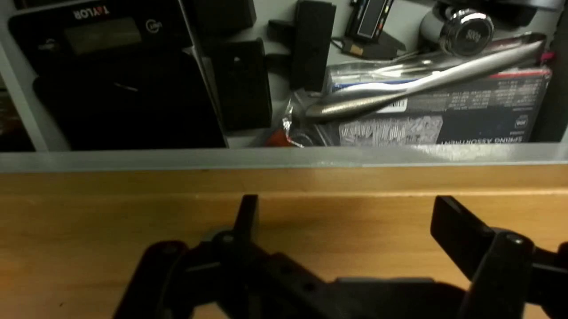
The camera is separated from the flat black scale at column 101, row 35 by 278 mm.
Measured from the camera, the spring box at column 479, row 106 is 314 mm away.
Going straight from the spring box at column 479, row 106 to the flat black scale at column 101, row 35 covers 350 mm.
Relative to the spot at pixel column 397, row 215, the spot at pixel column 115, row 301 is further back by 49 mm.
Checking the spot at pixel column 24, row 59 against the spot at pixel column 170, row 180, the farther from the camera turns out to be the spot at pixel column 24, row 59.
